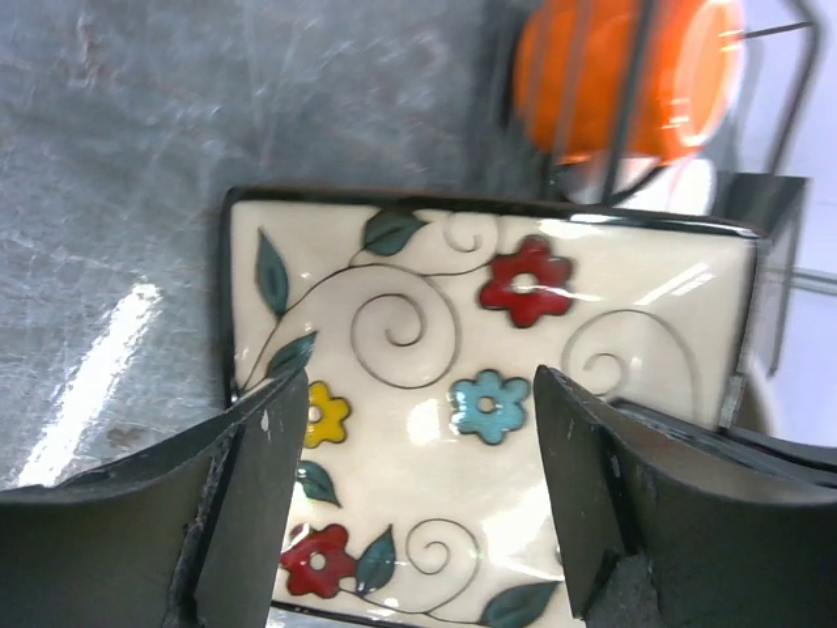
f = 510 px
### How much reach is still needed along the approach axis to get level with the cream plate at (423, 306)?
0.059 metres

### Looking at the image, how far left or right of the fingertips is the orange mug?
0.125 metres to the right

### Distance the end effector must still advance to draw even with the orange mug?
0.154 metres

